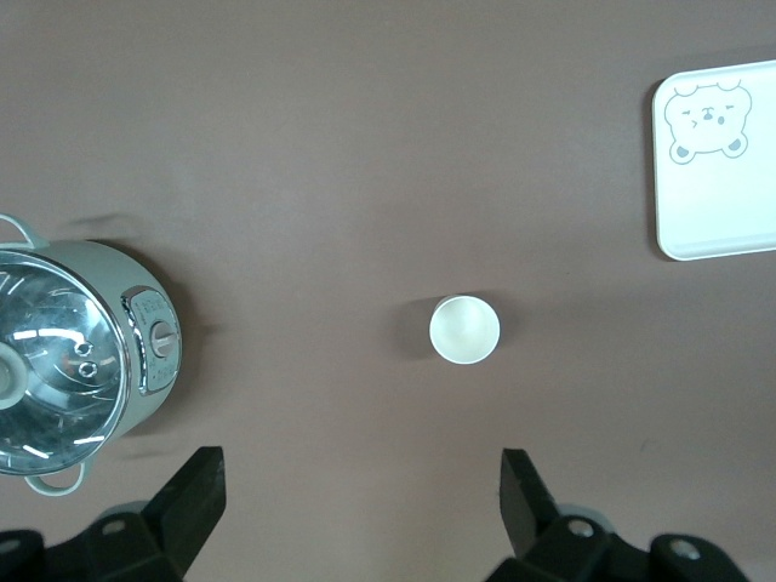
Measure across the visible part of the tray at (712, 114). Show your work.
Real size ≈ 22.2 cm
Edge pixels: (714, 69), (714, 256)
Size in pixels = 256 - 69 = 187 px
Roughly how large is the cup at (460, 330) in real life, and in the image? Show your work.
Real size ≈ 7.9 cm
Edge pixels: (429, 330), (498, 330)
Size in pixels = 498 - 429 = 69 px
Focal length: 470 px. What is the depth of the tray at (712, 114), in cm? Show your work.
Distance from the camera = focal length * real size / size in pixels = 470 * 22.2 / 187 = 55.8 cm
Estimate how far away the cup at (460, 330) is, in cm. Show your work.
Distance from the camera = focal length * real size / size in pixels = 470 * 7.9 / 69 = 53.8 cm
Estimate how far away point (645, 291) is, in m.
0.595
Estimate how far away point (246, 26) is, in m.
0.555
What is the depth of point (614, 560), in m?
0.098
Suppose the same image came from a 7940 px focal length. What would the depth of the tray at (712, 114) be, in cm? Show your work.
Distance from the camera = focal length * real size / size in pixels = 7940 * 22.2 / 187 = 942.6 cm
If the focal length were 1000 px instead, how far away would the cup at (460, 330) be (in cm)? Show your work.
Distance from the camera = focal length * real size / size in pixels = 1000 * 7.9 / 69 = 114.5 cm
